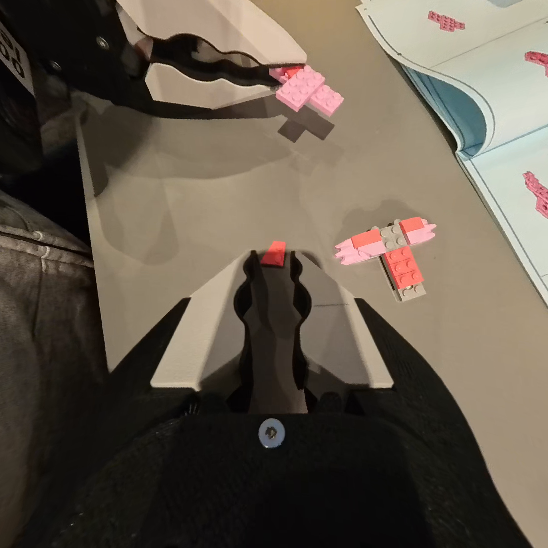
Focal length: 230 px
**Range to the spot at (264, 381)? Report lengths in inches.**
Around 5.6 in

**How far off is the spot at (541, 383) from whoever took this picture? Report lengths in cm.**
Around 14.0 cm

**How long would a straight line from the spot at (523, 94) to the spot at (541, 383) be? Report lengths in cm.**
Around 17.9 cm

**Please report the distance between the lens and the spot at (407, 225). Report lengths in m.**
Around 0.147 m

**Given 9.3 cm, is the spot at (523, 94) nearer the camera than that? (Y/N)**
N

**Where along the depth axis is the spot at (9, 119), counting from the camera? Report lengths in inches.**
Around 4.1 in

